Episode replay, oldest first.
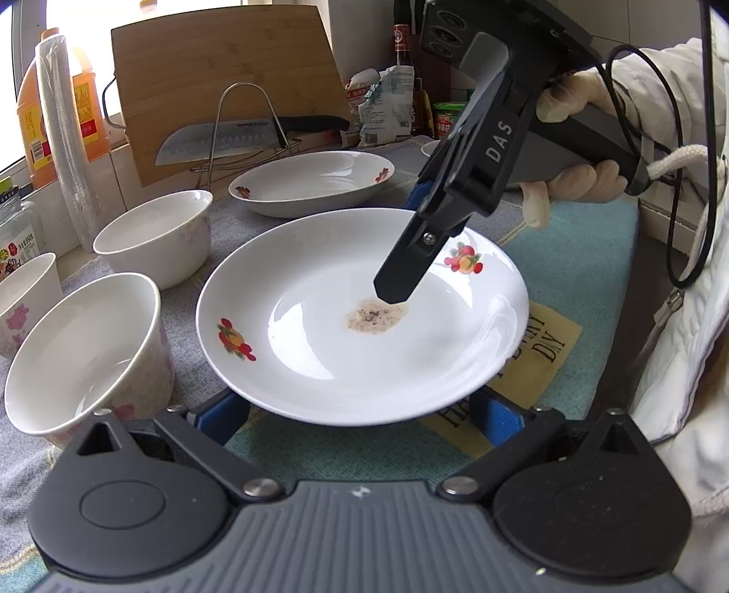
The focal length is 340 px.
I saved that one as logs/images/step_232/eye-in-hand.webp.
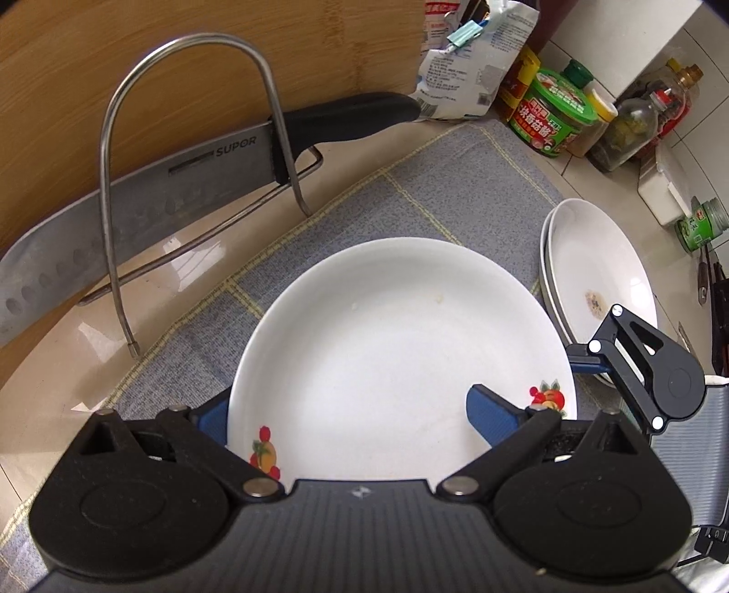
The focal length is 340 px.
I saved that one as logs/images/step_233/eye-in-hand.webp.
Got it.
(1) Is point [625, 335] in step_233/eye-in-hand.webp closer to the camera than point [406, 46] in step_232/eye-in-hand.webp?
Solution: yes
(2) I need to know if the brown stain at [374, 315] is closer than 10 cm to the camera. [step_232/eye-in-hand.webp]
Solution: no
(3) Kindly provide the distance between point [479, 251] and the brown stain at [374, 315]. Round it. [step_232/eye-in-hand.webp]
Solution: 8 cm
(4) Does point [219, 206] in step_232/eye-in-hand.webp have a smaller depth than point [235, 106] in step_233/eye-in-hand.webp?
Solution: no
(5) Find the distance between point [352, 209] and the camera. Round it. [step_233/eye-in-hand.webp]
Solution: 24 cm
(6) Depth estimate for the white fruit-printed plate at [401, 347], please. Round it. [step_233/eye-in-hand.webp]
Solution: 17 cm
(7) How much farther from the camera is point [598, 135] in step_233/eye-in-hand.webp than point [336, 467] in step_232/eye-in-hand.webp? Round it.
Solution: 21 cm
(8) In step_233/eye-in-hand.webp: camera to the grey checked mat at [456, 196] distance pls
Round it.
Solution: 28 cm
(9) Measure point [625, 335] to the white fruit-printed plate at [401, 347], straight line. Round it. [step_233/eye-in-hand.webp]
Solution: 14 cm
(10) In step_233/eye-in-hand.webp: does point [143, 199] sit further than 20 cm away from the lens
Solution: no
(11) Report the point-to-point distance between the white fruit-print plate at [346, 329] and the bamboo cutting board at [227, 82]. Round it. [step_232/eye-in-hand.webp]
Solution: 42 cm
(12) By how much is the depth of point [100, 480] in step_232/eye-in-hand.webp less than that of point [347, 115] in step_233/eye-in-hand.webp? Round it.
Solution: 13 cm
